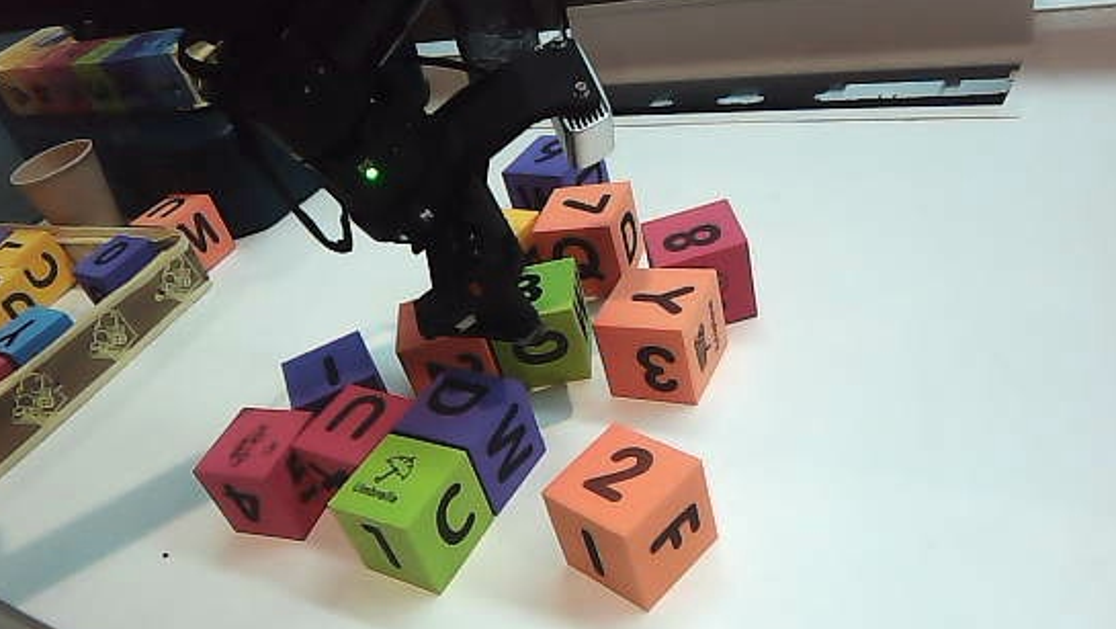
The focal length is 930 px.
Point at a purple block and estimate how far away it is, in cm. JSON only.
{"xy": [471, 410], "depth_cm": 46.1}
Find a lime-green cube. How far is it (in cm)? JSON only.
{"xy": [412, 511], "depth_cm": 42.3}
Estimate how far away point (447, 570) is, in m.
0.447
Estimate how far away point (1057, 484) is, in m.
0.386
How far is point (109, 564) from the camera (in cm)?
54.4
